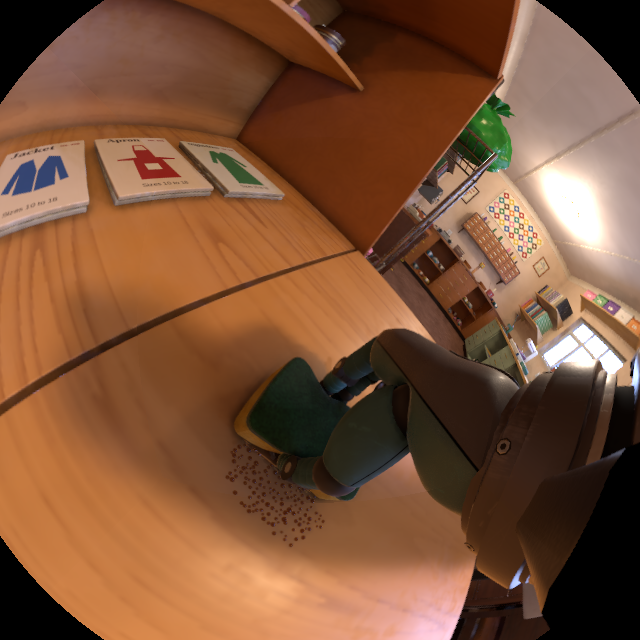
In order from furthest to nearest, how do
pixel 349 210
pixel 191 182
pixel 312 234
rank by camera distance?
pixel 349 210, pixel 312 234, pixel 191 182

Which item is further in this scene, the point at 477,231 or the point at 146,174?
the point at 477,231

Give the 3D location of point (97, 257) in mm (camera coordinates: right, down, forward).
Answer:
(-184, -52, 125)

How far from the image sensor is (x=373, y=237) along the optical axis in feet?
1.49

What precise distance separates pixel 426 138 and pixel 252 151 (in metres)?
0.44

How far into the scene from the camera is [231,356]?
0.17 metres

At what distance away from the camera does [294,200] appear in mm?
438

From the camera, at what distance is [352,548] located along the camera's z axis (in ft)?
0.39

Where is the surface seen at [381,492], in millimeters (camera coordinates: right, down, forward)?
(56, 158, 167)

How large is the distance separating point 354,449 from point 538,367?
3675 mm

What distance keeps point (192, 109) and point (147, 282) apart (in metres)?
0.52

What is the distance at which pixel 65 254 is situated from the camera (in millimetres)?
102

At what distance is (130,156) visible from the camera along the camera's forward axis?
0.606ft

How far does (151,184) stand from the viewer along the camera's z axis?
7.37 inches

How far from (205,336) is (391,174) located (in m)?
0.44

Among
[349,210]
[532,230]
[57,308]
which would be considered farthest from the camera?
[532,230]

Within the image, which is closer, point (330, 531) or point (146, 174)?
point (330, 531)

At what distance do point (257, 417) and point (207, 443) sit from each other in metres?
0.04

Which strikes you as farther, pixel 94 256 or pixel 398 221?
pixel 398 221

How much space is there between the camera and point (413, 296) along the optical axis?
9.957 feet

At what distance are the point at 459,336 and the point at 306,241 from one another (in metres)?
4.22

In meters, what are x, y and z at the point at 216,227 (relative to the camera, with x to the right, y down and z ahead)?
(-0.122, -0.109, 0.240)

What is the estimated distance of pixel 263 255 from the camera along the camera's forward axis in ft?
0.87
